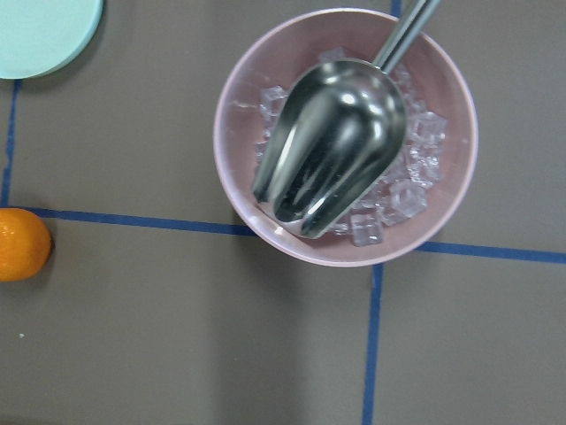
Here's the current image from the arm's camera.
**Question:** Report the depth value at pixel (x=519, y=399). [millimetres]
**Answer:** 381 millimeters

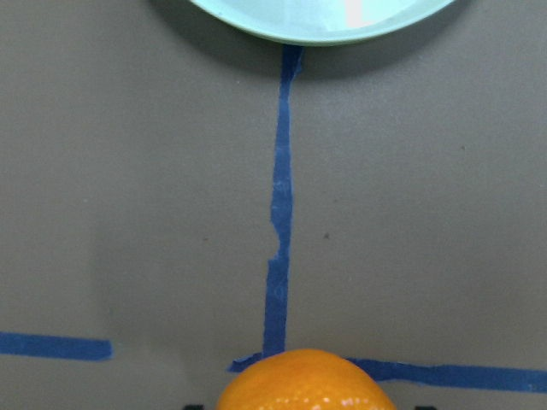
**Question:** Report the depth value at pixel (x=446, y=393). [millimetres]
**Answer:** 170 millimeters

